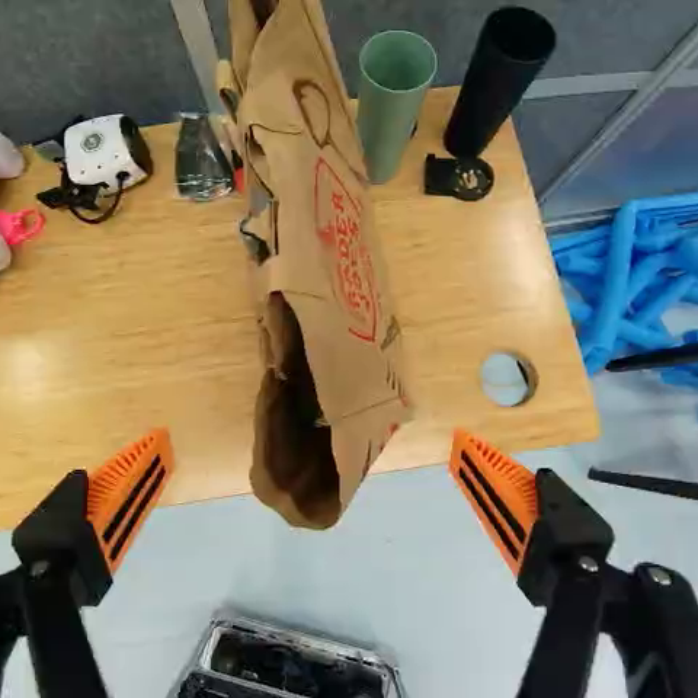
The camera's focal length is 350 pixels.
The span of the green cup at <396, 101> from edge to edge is 7.5 cm.
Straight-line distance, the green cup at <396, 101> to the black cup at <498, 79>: 14.0 cm.
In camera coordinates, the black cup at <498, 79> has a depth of 41.8 cm.
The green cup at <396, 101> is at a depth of 39.6 cm.
